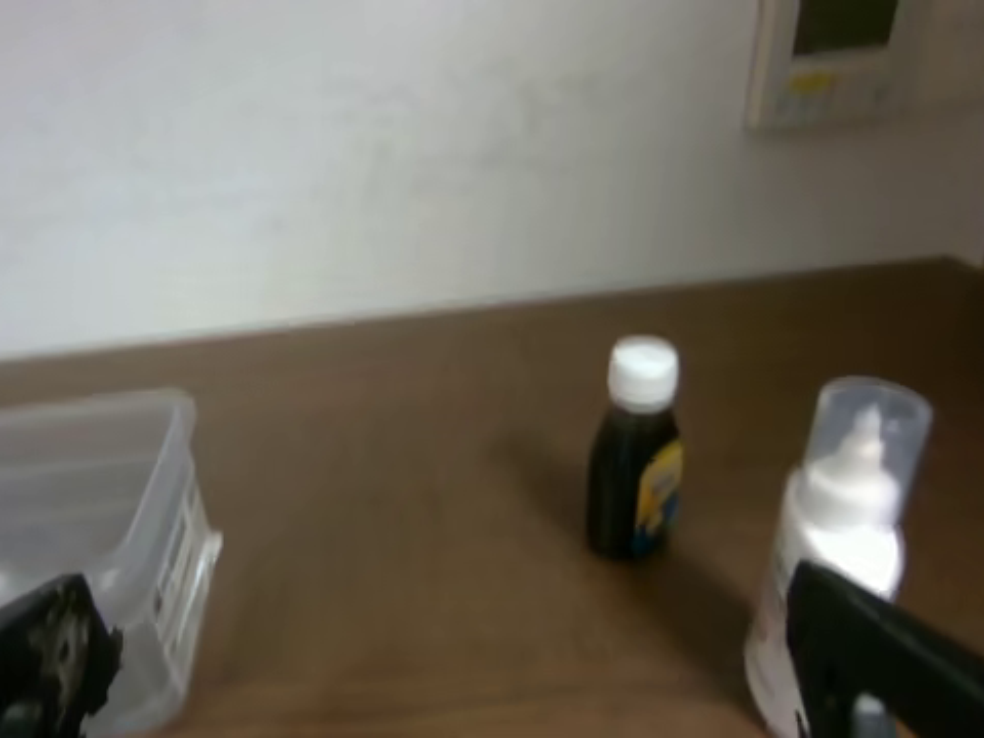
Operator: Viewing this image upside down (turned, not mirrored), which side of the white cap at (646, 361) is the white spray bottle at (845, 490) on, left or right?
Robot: left
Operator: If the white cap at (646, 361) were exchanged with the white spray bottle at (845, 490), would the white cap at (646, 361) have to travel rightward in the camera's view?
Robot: yes
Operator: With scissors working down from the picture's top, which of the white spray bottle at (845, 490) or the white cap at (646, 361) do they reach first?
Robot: the white cap
